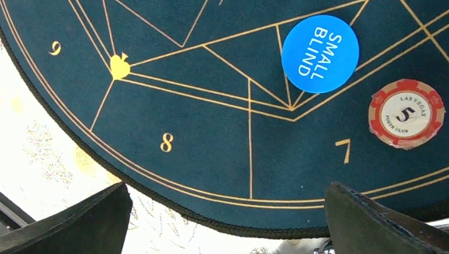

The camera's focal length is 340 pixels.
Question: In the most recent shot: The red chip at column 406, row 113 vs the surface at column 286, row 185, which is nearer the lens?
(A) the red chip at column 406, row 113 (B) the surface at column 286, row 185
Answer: A

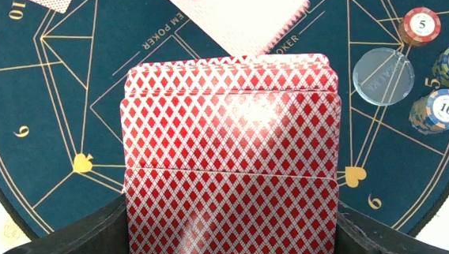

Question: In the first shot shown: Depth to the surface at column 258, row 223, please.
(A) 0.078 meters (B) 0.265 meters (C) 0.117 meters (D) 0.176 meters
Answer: B

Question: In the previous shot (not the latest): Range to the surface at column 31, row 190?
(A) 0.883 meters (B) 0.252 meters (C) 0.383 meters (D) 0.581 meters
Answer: C

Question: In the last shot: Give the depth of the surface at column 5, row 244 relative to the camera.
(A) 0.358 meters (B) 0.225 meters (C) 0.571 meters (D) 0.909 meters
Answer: A

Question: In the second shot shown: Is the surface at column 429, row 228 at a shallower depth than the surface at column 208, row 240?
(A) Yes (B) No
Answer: B

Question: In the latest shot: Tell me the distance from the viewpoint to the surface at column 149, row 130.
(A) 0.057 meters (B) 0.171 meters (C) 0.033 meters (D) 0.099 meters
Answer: D

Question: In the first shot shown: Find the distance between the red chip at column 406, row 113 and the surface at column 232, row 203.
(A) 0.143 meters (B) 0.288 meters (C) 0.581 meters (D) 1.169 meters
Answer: A

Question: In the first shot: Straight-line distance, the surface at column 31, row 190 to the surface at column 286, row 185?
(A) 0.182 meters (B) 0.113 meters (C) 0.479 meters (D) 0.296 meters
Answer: D

